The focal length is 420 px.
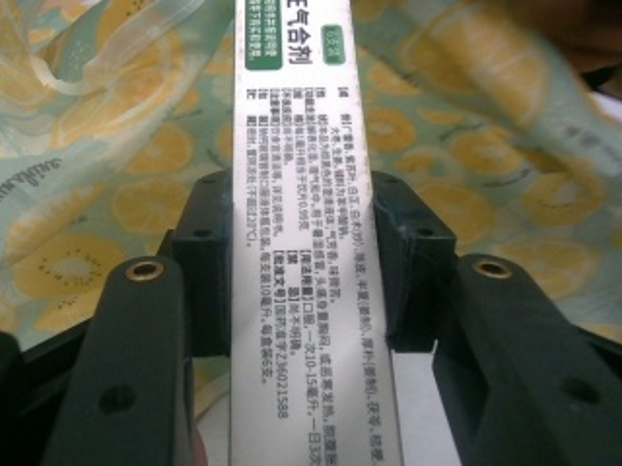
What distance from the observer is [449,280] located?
0.271 feet

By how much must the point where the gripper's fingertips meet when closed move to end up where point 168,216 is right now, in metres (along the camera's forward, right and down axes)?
(0.117, -0.073, -0.004)

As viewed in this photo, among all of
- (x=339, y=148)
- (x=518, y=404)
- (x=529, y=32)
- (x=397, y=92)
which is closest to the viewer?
(x=518, y=404)

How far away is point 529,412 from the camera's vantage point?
5.4cm

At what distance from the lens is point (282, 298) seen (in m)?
0.09

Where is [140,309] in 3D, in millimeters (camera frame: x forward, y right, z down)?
(65, -27, 12)

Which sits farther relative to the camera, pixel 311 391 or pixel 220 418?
pixel 220 418

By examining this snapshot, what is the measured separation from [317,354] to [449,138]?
256 millimetres

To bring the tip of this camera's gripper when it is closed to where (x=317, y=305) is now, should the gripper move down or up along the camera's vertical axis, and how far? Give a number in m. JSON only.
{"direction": "down", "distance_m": 0.020}

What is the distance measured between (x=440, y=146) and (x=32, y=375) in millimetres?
285

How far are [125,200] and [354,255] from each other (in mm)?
171

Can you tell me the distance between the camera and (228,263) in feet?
0.28

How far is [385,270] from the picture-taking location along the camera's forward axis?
92mm

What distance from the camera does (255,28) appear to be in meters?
0.12

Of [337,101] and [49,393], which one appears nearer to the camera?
[49,393]

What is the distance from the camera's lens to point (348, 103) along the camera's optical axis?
0.11 metres

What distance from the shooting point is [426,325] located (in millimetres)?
88

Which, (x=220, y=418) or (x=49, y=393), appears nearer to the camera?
(x=49, y=393)

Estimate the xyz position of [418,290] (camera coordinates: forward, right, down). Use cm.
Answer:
(8.4, 2.1, 1.1)

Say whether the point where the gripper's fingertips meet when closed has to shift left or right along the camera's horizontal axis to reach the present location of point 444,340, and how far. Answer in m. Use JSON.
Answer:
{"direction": "right", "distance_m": 0.030}

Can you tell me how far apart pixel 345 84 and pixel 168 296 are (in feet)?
0.25

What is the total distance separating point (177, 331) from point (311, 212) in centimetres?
4.6

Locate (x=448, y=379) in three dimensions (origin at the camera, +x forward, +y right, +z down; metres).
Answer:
(0.082, 0.026, 0.028)

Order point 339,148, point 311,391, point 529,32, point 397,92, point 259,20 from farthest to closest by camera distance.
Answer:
point 397,92 > point 529,32 > point 259,20 > point 339,148 > point 311,391

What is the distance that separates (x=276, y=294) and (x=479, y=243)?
186mm

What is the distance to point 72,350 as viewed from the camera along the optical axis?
68 mm

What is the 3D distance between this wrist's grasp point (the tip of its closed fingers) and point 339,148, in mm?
20
